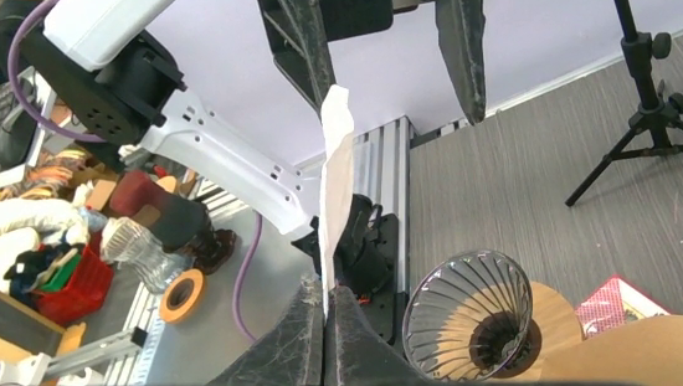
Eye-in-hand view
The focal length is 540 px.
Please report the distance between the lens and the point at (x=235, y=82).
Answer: 86.0 centimetres.
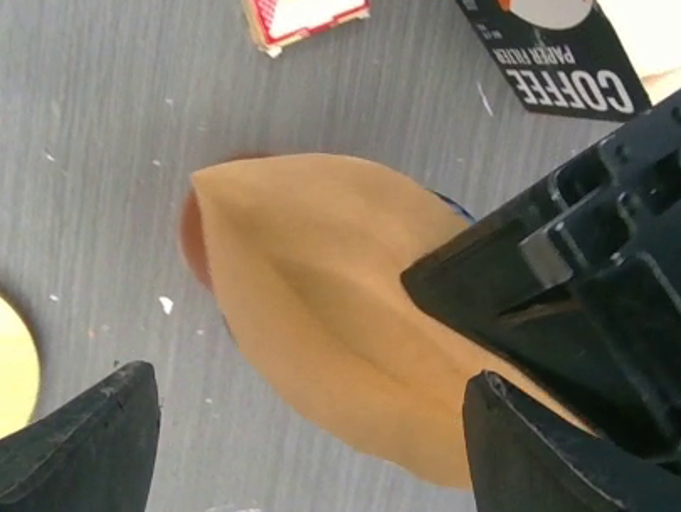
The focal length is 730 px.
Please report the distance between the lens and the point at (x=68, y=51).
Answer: 38.5 centimetres.
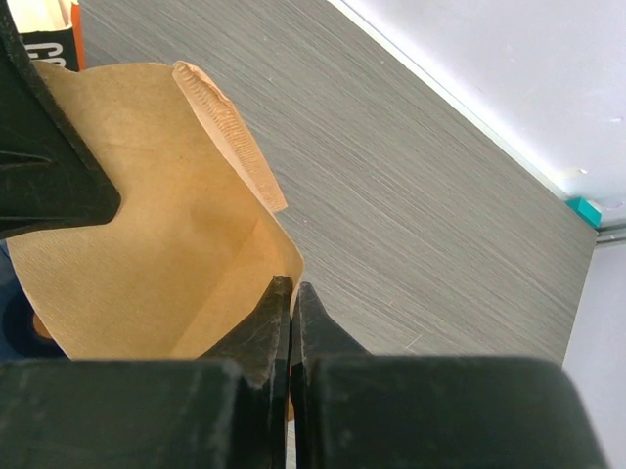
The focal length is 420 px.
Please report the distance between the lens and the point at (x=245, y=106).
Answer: 46.5 centimetres.
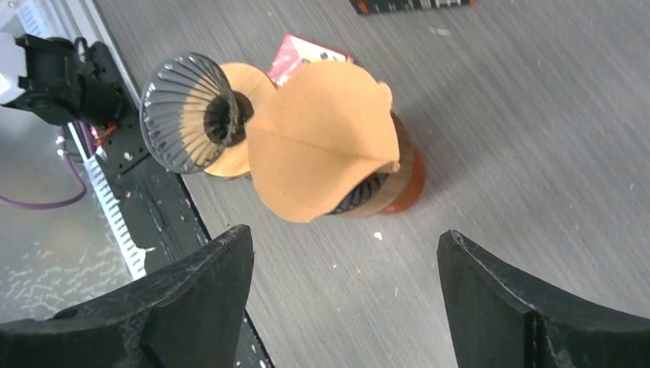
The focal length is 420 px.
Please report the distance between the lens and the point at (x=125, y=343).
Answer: 6.9 centimetres.
